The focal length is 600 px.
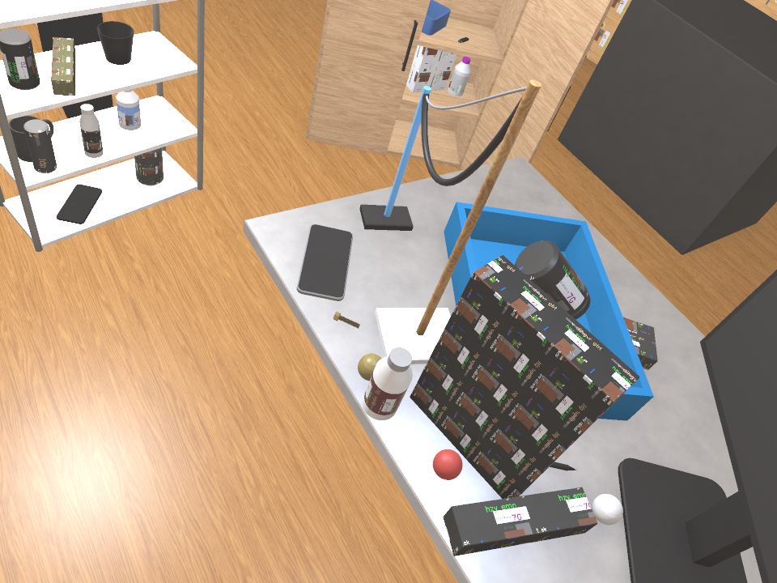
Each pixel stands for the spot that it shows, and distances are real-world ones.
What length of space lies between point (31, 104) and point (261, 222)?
78.1 centimetres

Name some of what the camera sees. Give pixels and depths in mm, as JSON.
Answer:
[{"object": "bottle", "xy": [388, 385], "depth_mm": 781}, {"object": "ball", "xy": [447, 464], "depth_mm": 784}]

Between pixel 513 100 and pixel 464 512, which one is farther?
pixel 513 100

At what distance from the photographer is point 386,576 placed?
4.367 feet

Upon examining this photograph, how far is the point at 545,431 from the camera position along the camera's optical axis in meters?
0.693

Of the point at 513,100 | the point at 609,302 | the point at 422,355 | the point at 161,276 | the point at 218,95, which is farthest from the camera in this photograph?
the point at 218,95

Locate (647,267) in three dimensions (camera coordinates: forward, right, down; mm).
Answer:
(2275, 980, -90)

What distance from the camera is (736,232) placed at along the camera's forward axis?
2581mm

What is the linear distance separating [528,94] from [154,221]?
1490mm

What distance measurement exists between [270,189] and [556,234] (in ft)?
3.907

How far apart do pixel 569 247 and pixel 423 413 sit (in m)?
0.494

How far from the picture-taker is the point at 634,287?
1.166 metres

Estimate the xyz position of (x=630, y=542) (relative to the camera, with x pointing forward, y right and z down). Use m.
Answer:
(0.805, 0.324, 0.336)

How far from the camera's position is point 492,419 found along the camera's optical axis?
758mm

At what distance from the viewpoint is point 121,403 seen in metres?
1.443

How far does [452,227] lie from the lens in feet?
3.582

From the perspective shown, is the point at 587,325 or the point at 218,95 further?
the point at 218,95

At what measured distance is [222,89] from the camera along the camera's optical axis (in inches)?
93.26
